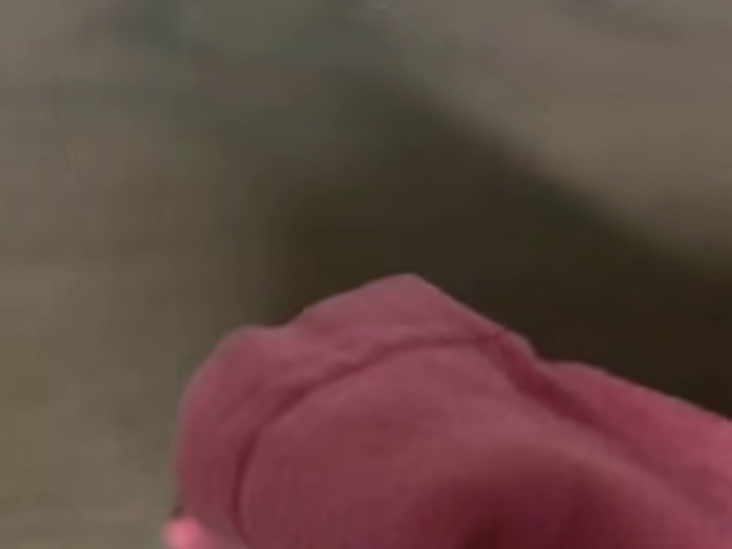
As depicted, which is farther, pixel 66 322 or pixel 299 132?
pixel 299 132

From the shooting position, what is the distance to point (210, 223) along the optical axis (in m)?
0.352

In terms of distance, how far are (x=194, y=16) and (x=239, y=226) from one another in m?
0.102

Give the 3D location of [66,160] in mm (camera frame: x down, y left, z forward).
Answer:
(-47, 124, 359)

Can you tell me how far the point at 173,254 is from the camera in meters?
0.347

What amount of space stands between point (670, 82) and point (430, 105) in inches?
4.27

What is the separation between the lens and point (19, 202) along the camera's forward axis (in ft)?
1.158

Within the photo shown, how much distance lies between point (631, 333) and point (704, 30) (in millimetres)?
150

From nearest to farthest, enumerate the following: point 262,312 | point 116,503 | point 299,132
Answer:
point 116,503 < point 262,312 < point 299,132

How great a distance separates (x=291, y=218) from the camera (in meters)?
0.353

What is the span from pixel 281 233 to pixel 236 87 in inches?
2.77

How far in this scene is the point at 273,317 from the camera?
0.339 metres

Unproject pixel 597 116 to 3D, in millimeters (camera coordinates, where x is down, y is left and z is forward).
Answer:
(-69, -101, 370)

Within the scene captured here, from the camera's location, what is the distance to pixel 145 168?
0.359m

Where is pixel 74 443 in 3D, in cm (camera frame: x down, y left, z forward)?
(6.4, 11.0, 32.2)

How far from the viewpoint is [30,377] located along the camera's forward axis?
33.0 cm

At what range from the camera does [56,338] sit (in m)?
0.335

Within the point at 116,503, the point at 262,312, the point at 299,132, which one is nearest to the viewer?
the point at 116,503

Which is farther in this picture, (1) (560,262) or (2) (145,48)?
(2) (145,48)

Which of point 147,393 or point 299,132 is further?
point 299,132

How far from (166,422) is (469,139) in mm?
171

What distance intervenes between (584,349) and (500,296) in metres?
0.039

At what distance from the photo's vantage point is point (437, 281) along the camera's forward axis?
34.4 centimetres
